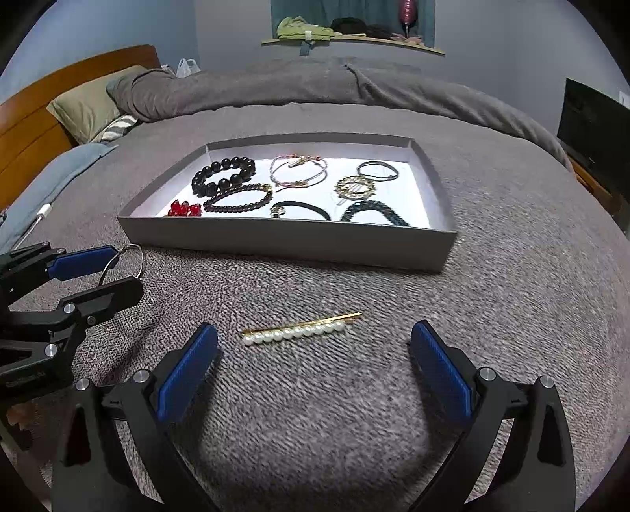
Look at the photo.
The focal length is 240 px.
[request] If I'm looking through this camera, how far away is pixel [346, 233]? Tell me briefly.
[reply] About 5.7 inches.
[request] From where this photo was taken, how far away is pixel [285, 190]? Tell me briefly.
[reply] Depth: 9.7 inches.
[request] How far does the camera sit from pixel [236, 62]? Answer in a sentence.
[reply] I'd say 64.3 inches.
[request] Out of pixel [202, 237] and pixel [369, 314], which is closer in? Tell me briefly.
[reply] Pixel [369, 314], I think.
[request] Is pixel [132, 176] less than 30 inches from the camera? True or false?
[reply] True
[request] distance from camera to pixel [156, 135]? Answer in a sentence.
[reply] Its depth is about 21.7 inches.
